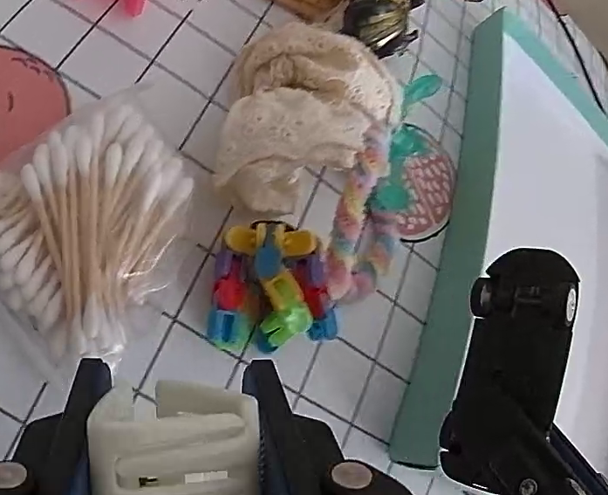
- the point at (189, 483) z distance from camera (centimetres): 8.9
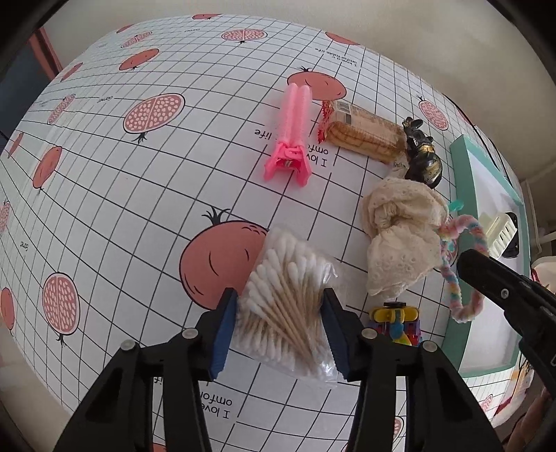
- the point at (178, 322) z distance from camera (centimetres): 12.2
